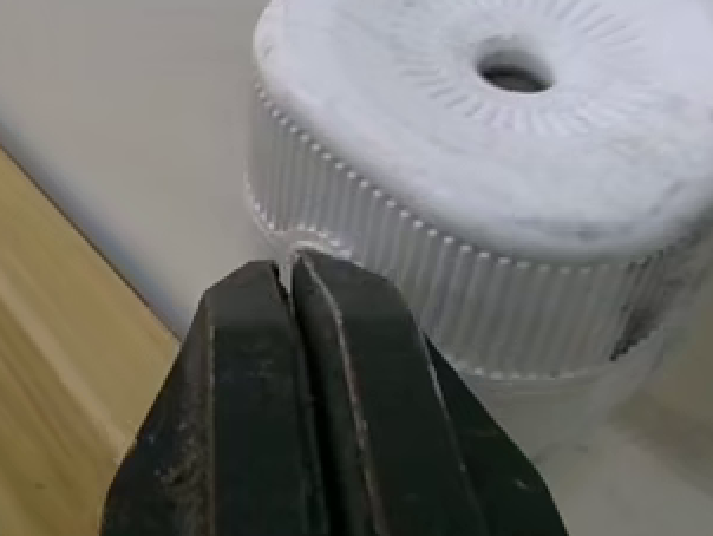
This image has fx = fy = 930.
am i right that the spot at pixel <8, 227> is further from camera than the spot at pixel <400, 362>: Yes.
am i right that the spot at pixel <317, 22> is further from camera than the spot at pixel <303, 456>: Yes.
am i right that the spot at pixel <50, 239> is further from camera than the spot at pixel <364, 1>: Yes.
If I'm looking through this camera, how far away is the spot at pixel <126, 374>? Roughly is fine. 408 millimeters.
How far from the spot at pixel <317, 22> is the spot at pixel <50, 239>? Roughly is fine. 400 millimeters.
